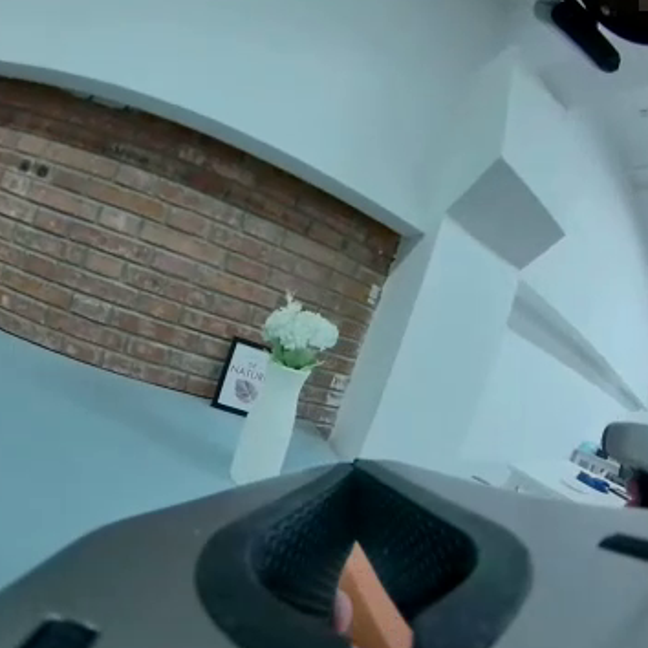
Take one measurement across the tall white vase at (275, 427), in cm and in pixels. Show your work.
Actual span ≈ 8.5 cm
Edge pixels: (246, 419), (292, 432)
Apparent span = √((292 - 246)² + (432 - 419)²) = 48 px
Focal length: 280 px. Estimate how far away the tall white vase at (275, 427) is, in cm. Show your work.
Distance from the camera = focal length × actual span / apparent span = 280 × 8.5 / 48 = 49.6 cm
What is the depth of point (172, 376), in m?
0.68
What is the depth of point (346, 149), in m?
0.65
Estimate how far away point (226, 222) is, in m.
0.69
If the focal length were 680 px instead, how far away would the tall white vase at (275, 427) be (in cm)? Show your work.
Distance from the camera = focal length × actual span / apparent span = 680 × 8.5 / 48 = 120.4 cm
